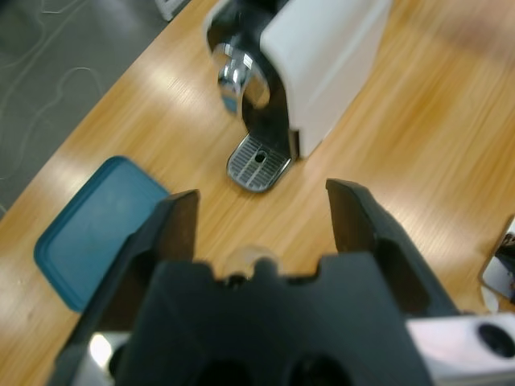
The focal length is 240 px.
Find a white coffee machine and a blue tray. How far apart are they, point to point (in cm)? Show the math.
White coffee machine: at (294, 59), depth: about 19.0 cm
Blue tray: at (76, 249), depth: about 40.5 cm
Difference in the image plane: about 39.2 cm
Depth difference = 40.5 - 19.0 = 21.5 cm
Straight-line distance = sqrt(difference in the image plane^2 + depth difference^2) = sqrt(39.2^2 + 21.5^2) = 44.7 cm
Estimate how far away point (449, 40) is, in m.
0.387
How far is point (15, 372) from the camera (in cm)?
37.0
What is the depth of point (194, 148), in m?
0.416
